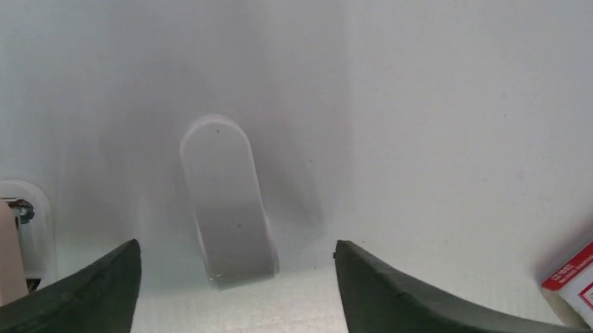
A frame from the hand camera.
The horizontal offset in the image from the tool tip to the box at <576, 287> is 15cm right.
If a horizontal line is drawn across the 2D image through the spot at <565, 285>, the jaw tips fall above it.
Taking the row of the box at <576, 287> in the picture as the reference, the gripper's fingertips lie above it.
